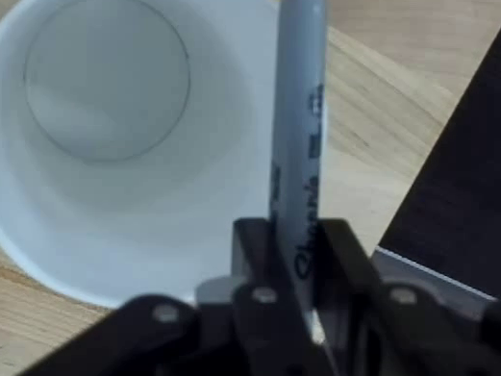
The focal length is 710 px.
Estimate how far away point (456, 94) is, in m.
0.303
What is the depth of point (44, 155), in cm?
24.8
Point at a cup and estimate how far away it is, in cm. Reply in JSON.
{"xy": [124, 213], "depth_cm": 23.6}
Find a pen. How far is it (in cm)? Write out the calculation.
Position in the image: (299, 104)
Opposite edges: (272, 139), (323, 142)
Size in the image = √((323 - 272)² + (142 - 139)²) = 51 px
Actual size ≈ 1.1 cm
Distance = focal length · actual size / size in the image = 710 · 1.1 / 51 = 15.3 cm
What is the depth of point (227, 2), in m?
0.179
